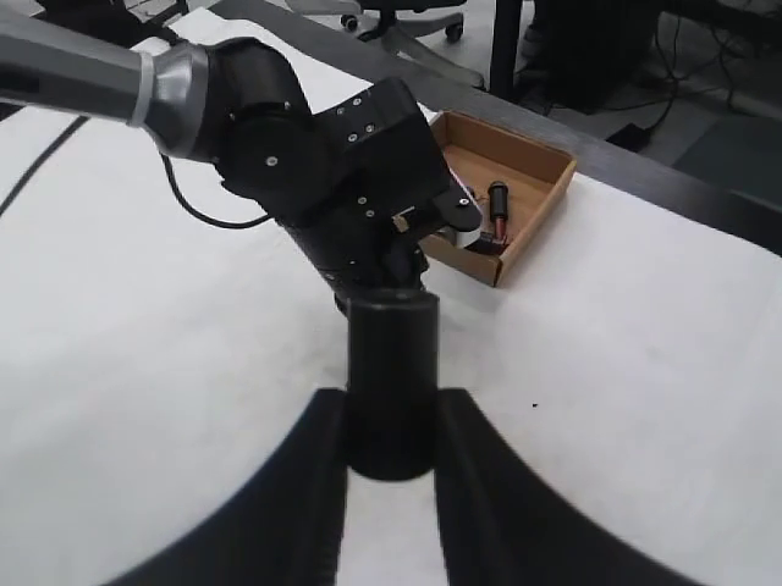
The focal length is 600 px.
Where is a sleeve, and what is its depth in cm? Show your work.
Pixel: (391, 368)
Opposite edges: (387, 480), (395, 290)
Size in pixels = √((395 − 387)² + (480 − 290)²) = 190 px
Real size ≈ 3.6 cm
Depth = focal length × real size ÷ size in pixels = 600 × 3.6 ÷ 190 = 11.4 cm
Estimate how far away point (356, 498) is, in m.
0.437
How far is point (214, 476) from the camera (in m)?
0.452
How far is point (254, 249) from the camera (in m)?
0.588
